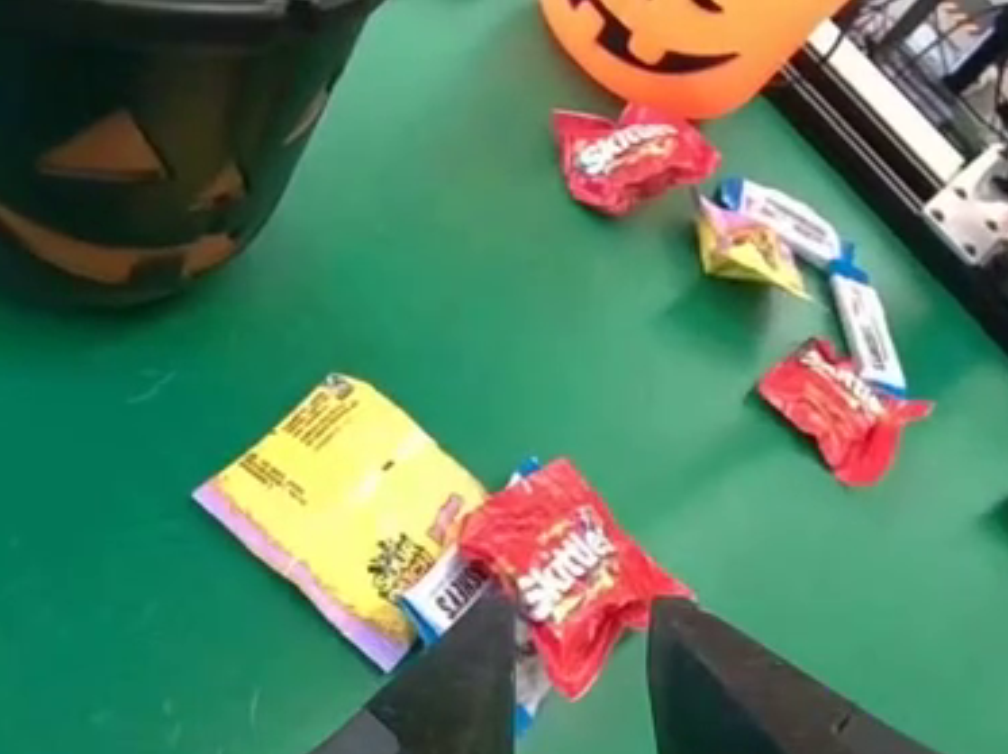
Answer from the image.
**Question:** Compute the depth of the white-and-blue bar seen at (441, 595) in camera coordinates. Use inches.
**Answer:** 11.1 inches or so.

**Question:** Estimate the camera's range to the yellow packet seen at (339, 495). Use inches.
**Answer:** The yellow packet seen at (339, 495) sits about 11.4 inches away.

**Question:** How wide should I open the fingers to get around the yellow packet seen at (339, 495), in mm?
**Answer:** Close to 68 millimetres.

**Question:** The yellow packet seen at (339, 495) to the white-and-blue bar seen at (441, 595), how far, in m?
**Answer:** approx 0.048 metres

